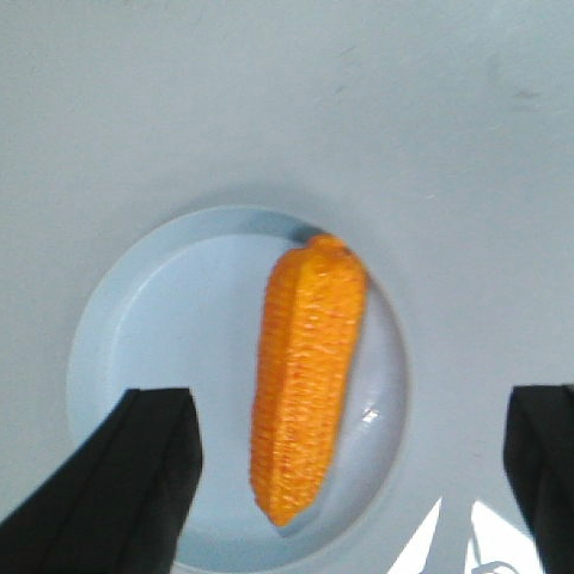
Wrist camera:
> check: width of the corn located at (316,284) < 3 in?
Yes.
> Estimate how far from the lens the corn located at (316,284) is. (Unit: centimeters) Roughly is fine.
26 cm.
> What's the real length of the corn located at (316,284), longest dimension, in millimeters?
136 mm.
